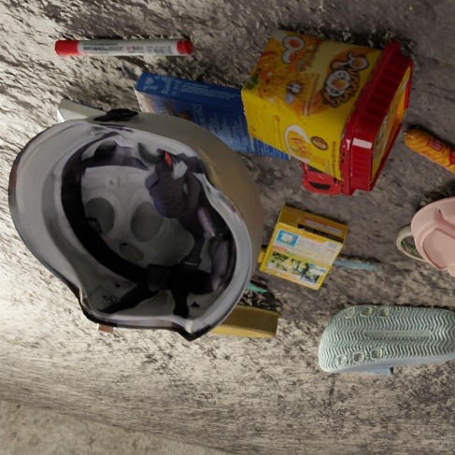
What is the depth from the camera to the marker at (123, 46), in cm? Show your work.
Edges: (54, 48), (193, 47)
Actual size parallel to the image plane ≈ 13.1 cm
Apparent size = √((193 - 54)² + (48 - 47)²) = 139 px
Focal length ≈ 860 px
Distance from the camera = focal length × actual size / apparent size = 860 × 13.1 / 139 = 81.1 cm
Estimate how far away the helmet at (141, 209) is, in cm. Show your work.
Edges: (11, 221), (263, 221)
Actual size parallel to the image plane ≈ 25.7 cm
Apparent size = 263 - 11 = 252 px
Distance from the camera = focal length × actual size / apparent size = 860 × 25.7 / 252 = 87.7 cm
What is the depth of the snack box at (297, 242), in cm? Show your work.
Edges: (271, 236), (337, 258)
Actual size parallel to the image plane ≈ 9.1 cm
Apparent size = √((337 - 271)² + (258 - 236)²) = 70 px
Distance from the camera = focal length × actual size / apparent size = 860 × 9.1 / 70 = 111.8 cm
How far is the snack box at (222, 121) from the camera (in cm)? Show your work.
Edges: (134, 87), (289, 155)
Actual size parallel to the image plane ≈ 17.3 cm
Apparent size = √((289 - 134)² + (155 - 87)²) = 169 px
Distance from the camera = focal length × actual size / apparent size = 860 × 17.3 / 169 = 88.0 cm
